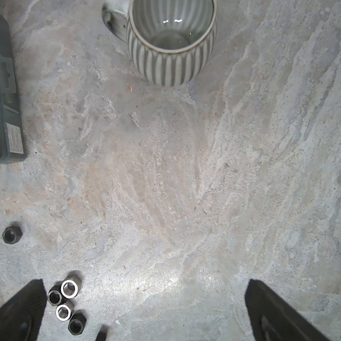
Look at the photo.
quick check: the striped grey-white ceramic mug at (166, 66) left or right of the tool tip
Right.
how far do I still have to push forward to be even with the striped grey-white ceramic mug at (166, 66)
18.2cm.
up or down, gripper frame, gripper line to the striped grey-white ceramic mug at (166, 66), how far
8.5cm up.
